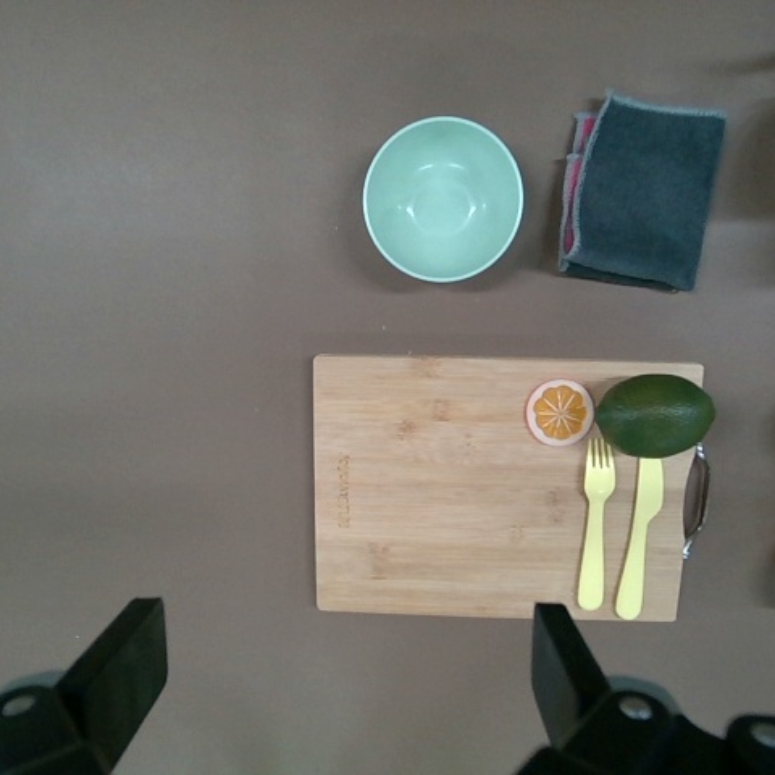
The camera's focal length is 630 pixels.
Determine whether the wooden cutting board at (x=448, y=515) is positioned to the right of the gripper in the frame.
Yes
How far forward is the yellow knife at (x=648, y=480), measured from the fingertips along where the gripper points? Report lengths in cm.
Around 37.2 cm forward.
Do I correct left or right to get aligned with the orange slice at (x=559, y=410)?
Confirmed: right.
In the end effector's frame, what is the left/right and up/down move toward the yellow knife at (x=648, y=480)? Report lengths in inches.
The sideways and vertical offset from the gripper's axis to the yellow knife at (x=648, y=480) is 9.2 in to the right and 2.5 in down.
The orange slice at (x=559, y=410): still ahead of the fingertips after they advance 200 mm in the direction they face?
Yes
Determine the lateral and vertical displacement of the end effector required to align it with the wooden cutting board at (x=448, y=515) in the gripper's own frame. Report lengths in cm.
The gripper should go 6.1 cm to the right and 9.9 cm down.
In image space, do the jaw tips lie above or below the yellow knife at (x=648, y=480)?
The jaw tips appear below the yellow knife at (x=648, y=480) in the camera image.
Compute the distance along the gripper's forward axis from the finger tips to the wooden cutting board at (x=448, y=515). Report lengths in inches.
About 15.3 in along the axis.
